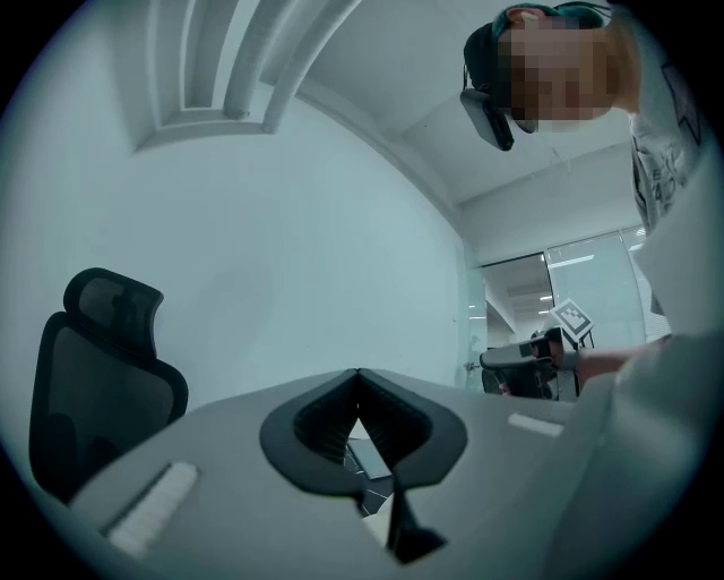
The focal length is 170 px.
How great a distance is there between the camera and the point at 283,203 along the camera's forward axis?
65.4 centimetres

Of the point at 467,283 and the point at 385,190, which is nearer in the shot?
the point at 385,190

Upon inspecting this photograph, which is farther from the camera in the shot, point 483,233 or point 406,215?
point 483,233

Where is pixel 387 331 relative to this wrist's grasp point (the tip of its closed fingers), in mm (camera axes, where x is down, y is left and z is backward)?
(181, -141, -791)

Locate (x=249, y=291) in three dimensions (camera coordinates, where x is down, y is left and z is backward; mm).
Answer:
(13, 387, -538)

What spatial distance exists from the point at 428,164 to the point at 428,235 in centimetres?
156.1

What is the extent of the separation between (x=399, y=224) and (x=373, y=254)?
382 millimetres

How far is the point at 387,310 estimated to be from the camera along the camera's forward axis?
3.038 ft

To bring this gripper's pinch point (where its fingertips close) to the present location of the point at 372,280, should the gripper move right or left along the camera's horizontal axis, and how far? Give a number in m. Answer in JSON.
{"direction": "right", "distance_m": 0.059}

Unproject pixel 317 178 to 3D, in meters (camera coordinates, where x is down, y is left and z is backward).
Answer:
(-0.565, 0.219, -0.776)

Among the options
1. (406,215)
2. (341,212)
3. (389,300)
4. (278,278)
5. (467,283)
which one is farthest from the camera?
(467,283)

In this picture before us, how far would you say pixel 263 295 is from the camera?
0.57m

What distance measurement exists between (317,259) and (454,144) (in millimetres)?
2471

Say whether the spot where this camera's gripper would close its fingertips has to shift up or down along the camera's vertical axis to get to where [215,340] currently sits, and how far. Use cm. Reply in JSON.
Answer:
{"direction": "down", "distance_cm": 11.6}

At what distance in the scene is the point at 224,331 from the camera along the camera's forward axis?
46.7 cm

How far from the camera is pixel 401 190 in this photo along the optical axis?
1240 millimetres

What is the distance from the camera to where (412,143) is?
70.73 inches

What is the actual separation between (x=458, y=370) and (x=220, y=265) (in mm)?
1874

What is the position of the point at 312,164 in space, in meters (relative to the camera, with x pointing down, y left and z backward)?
(-0.653, 0.249, -0.771)

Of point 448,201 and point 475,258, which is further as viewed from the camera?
point 448,201

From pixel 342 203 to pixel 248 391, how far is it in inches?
36.80

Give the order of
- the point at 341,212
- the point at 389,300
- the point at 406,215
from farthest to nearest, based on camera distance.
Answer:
the point at 406,215 → the point at 389,300 → the point at 341,212

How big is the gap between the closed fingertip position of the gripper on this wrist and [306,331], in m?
0.59

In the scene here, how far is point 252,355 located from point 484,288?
2.55 metres

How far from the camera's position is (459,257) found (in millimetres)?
1774

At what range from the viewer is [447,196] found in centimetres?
231.9

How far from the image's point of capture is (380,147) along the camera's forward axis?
1483 millimetres
